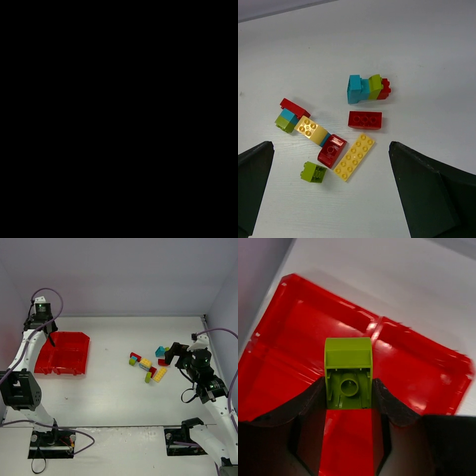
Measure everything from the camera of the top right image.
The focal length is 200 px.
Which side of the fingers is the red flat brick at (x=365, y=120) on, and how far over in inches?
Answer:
2.6 inches to the right
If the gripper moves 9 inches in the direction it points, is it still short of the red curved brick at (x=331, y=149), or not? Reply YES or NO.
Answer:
NO
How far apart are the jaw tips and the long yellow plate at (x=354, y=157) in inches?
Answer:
9.0 inches
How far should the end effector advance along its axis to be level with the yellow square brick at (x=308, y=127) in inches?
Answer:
5.5 inches
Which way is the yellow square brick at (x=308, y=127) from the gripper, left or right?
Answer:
Left
